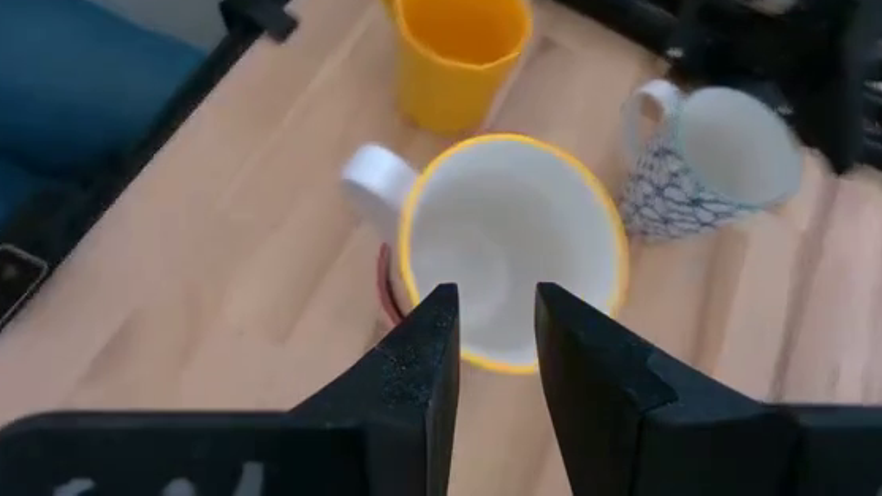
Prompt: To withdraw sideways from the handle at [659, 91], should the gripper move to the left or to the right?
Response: Left.

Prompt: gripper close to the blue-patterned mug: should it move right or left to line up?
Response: Right.

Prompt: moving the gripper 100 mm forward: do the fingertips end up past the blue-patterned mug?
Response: No.

